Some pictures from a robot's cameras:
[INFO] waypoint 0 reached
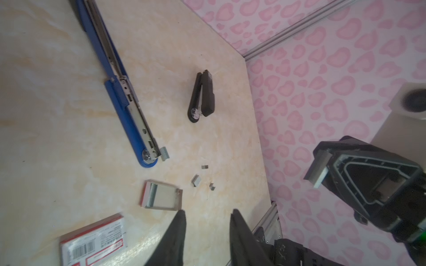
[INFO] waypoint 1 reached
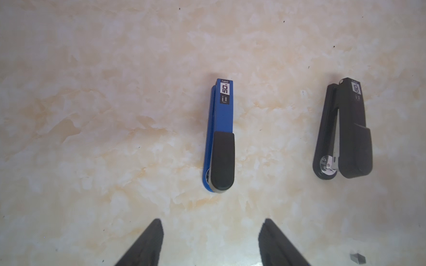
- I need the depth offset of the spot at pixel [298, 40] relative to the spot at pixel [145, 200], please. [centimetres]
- 7.3 centimeters.
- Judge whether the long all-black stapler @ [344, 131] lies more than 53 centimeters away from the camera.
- No.
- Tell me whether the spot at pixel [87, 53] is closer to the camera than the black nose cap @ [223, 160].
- No.
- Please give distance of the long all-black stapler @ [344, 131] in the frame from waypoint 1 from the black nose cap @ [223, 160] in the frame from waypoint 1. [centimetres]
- 18.2 centimeters.
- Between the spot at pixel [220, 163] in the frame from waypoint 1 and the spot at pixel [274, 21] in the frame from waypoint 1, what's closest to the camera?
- The spot at pixel [220, 163] in the frame from waypoint 1.
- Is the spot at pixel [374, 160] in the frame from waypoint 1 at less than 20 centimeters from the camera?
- No.
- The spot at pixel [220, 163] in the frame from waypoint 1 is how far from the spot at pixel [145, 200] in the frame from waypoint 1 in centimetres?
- 12.6 centimeters.
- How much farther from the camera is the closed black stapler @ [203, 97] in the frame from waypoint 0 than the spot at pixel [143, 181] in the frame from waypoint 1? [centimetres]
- 14.9 centimeters.
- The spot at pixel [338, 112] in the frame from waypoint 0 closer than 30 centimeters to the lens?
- No.
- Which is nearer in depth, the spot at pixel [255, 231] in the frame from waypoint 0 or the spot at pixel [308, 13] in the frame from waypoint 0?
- The spot at pixel [255, 231] in the frame from waypoint 0.
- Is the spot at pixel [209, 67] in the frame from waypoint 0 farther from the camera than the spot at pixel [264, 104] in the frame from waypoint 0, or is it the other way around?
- The spot at pixel [264, 104] in the frame from waypoint 0.
